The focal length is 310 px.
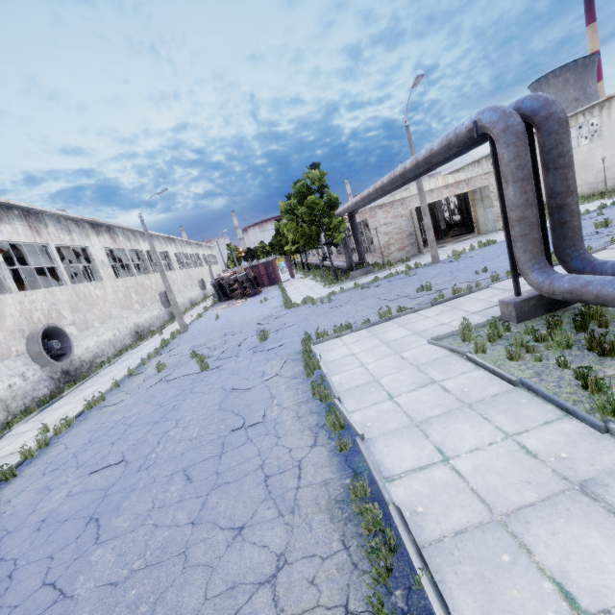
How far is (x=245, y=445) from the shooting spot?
631 cm

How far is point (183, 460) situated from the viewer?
253 inches

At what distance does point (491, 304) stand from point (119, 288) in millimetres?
25748

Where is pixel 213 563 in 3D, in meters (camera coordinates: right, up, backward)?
(-1.20, -3.28, -3.94)

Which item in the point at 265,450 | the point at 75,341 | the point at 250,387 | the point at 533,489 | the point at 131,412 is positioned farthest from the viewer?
the point at 75,341

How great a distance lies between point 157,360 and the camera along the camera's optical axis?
16531mm

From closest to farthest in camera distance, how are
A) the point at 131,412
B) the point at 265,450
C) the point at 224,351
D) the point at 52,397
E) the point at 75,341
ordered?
the point at 265,450 → the point at 131,412 → the point at 224,351 → the point at 52,397 → the point at 75,341

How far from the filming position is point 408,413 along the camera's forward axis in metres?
5.73

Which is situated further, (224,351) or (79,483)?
(224,351)

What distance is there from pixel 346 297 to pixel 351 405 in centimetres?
1185

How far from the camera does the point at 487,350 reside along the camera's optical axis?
7.16m

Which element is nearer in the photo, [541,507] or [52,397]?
[541,507]

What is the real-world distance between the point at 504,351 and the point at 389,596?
5.63 m

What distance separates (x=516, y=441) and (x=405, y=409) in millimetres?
1865

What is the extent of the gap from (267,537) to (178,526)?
5.35ft

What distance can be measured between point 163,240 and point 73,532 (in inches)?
1539

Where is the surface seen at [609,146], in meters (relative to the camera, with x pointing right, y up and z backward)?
(26.55, 14.14, -27.02)

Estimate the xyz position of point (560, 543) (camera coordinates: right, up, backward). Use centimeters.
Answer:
(250, -233, -304)

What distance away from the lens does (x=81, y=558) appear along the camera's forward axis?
467cm

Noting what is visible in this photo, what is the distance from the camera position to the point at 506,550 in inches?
123

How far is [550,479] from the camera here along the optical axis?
371cm

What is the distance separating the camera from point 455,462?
171 inches

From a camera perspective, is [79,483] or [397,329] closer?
[79,483]
